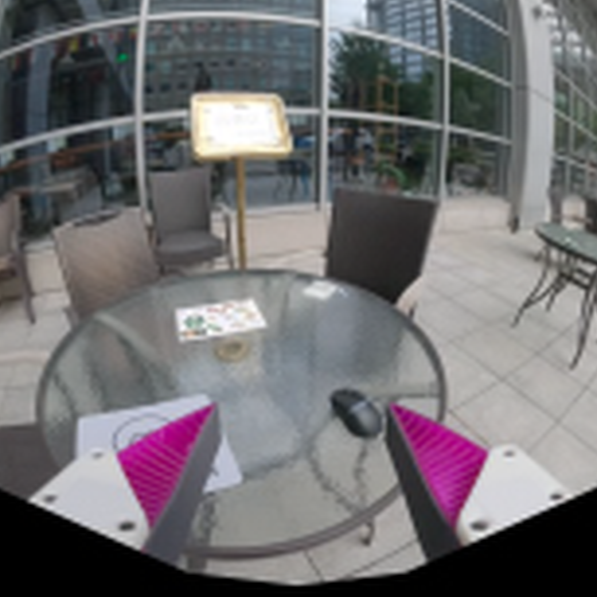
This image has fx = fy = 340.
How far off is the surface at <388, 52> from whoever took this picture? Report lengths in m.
3.00 m
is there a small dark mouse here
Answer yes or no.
yes
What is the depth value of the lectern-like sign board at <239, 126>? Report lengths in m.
1.32 m
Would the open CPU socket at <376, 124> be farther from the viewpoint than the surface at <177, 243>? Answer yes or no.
not in view
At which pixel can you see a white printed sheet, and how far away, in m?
<220, 321>, 0.85 m
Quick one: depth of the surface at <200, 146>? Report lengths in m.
1.25 m
